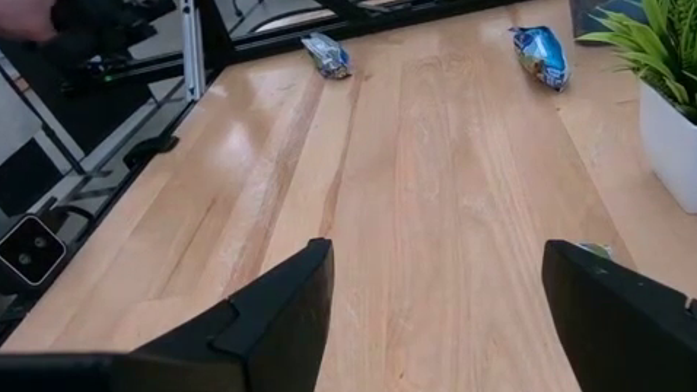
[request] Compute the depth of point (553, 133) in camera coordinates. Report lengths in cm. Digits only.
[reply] 36.5
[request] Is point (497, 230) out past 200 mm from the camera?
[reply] Yes
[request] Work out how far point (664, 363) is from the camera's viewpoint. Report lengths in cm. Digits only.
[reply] 6.3
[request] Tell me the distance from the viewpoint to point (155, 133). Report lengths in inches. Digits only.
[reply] 23.3
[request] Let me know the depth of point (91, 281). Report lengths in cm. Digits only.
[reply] 38.7
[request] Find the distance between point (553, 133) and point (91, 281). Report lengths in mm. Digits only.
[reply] 380
